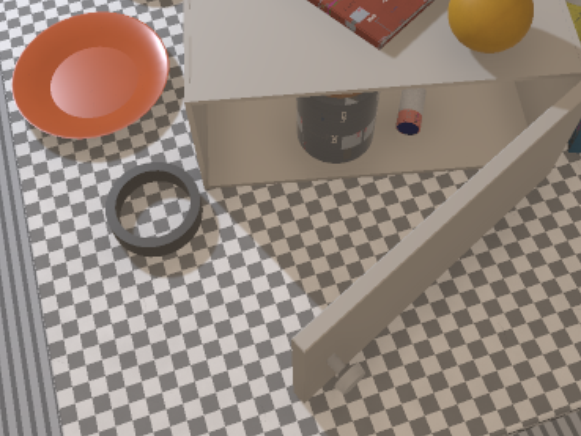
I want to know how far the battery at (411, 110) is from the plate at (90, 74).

About 36.8 cm, straight-line.

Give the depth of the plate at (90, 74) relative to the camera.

86.3 cm from the camera.

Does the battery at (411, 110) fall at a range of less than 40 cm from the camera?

no

